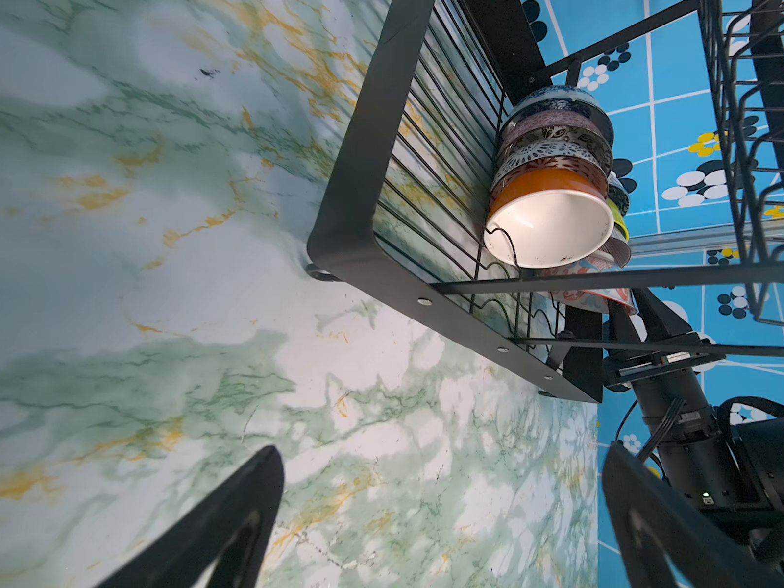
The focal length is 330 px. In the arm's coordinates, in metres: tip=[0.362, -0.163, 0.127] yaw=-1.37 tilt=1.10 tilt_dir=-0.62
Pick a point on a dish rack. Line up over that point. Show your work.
Dish rack: pixel (370, 237)
Where the gripper would land: (247, 416)
Gap right in the image ≈ 0.009 m
Gap up in the image ≈ 0.073 m
Image right, in the arm's axes = (cos(yaw), sin(yaw)) = (cos(-1.37), sin(-1.37)) = (0.199, -0.980)
Image up, in the arm's axes = (-sin(yaw), cos(yaw)) = (0.980, 0.199)
Move = gap right * image right + gap up * image up = 0.009 * (0.199, -0.980) + 0.073 * (0.980, 0.199) = (0.073, 0.006) m
Target = tip + move = (0.362, -0.163) + (0.073, 0.006) = (0.435, -0.157) m
Distance to move = sqrt(0.073^2 + 0.006^2) = 0.073 m
Lined up already (within 0.02 m)? 0.073 >= 0.02, so no
